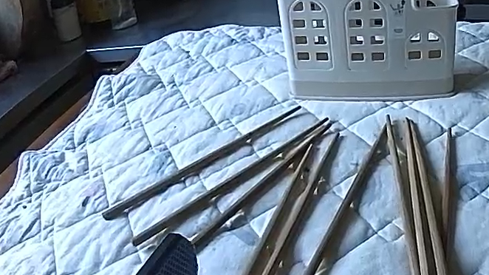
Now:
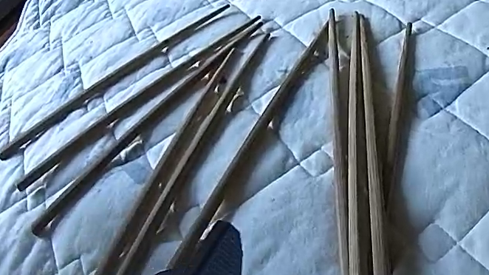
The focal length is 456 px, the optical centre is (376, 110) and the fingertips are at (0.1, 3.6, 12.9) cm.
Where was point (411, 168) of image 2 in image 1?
[459, 236]
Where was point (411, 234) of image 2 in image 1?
out of view
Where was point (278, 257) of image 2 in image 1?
out of view
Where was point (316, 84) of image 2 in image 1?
[382, 175]
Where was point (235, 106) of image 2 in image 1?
[320, 189]
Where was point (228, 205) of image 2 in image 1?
[327, 261]
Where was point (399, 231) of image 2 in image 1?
out of view
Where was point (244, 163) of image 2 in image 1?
[336, 233]
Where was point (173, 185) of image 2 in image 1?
[281, 247]
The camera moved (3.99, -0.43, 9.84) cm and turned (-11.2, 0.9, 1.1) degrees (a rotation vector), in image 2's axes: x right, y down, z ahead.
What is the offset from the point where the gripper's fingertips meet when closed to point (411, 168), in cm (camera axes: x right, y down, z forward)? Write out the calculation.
Same point in image 1: (459, 236)
Lens distortion: too large to triangulate
Depth by eye ≈ 24.5 cm
Right of the camera = (x - centre x) * depth / focal length = (411 - 376) * 24.5 / 456 = 1.9 cm
Down from the camera = (y - centre y) * depth / focal length = (168 - 110) * 24.5 / 456 = 3.1 cm
Offset = (right, down, depth) - fingertips = (1.9, 3.1, 24.5) - (0.1, 3.6, 12.9) = (1.8, -0.5, 11.6) cm
Between the fingers? no
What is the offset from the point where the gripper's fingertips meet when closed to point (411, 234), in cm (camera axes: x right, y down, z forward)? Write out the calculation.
Same point in image 1: out of view, so can't triangulate
Depth by eye ≈ 21.3 cm
Right of the camera ≈ 1.7 cm
Down from the camera ≈ 6.0 cm
Offset = (right, down, depth) - fingertips = (1.7, 6.0, 21.3) - (0.1, 3.6, 12.9) = (1.6, 2.4, 8.4) cm
Between the fingers? no
